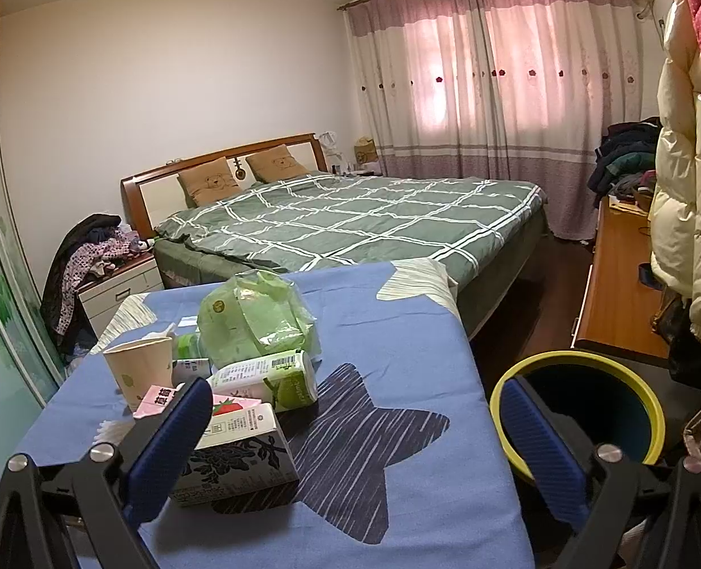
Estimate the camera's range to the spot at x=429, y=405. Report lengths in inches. About 12.9 in.
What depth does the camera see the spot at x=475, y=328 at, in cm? I'd estimate 131.7 cm.
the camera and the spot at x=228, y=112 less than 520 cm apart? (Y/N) Y
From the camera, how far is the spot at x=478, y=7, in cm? The spot at x=478, y=7 sits about 222.0 cm away.
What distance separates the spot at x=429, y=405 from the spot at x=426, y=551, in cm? The distance is about 15.7 cm.
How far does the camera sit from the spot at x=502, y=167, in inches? Close to 109.7 in.
